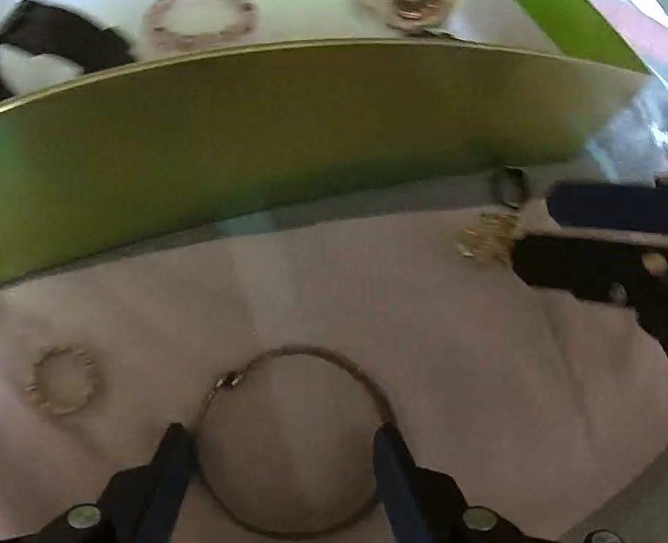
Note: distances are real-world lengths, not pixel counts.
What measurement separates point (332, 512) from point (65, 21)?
0.158 meters

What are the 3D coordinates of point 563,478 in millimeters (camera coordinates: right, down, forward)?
(89, 74, 138)

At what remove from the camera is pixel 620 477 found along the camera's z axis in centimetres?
14.5

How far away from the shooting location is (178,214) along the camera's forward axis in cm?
13.0

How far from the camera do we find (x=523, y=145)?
17.5cm

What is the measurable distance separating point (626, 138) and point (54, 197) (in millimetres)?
319

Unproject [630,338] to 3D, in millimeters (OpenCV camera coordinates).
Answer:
(141, 27, 176)

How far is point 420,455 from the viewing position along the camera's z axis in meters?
0.129

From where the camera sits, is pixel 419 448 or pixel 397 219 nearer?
pixel 419 448

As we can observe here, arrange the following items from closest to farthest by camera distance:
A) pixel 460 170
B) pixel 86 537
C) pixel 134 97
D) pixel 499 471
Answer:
pixel 86 537
pixel 134 97
pixel 499 471
pixel 460 170

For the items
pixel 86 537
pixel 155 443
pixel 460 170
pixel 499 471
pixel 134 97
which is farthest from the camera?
pixel 460 170

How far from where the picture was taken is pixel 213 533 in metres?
0.104

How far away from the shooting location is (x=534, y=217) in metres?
0.186

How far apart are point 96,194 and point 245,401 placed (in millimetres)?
71

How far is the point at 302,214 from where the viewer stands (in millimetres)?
153

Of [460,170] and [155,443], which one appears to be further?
[460,170]

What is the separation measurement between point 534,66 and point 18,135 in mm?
142

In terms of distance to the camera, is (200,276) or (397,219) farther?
(397,219)

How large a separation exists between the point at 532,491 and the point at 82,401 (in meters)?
0.151

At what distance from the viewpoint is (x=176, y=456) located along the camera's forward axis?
95mm

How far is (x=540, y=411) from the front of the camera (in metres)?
0.147

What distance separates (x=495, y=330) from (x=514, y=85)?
0.086m

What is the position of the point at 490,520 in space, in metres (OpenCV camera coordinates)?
(0.031, 0.046, 0.072)
